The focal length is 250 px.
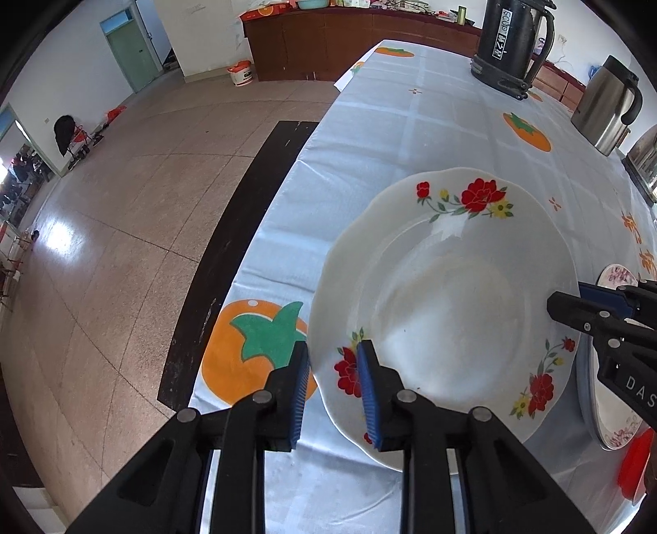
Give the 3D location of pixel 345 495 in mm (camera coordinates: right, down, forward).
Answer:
(10, 137, 120)

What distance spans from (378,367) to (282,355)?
0.08 meters

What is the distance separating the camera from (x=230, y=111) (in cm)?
175.5

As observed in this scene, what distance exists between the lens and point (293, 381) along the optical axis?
8.7 centimetres

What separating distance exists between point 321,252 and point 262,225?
58 mm

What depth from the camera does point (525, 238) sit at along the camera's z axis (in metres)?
0.12

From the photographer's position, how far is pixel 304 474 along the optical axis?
0.13 metres

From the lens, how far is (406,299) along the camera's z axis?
0.14 metres

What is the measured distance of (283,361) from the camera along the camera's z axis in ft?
0.52

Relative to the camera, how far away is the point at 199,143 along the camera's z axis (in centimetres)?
159.7

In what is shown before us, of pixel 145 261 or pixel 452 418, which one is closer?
pixel 452 418

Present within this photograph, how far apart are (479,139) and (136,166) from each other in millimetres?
2591

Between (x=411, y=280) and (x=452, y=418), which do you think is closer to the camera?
(x=452, y=418)

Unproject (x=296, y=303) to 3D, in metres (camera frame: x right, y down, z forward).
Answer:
(-0.024, 0.014, 0.171)

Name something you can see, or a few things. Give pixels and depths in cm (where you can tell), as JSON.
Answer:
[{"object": "silver kettle", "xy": [606, 109]}, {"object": "pink-flowered plate", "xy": [614, 275]}, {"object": "black kettle", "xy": [513, 41]}, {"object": "pale blue tablecloth", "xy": [393, 136], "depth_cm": 23.1}, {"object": "dark bench", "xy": [242, 246]}]

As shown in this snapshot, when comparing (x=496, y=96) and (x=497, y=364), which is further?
(x=496, y=96)

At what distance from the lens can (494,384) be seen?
125 millimetres

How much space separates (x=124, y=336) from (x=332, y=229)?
1495 mm
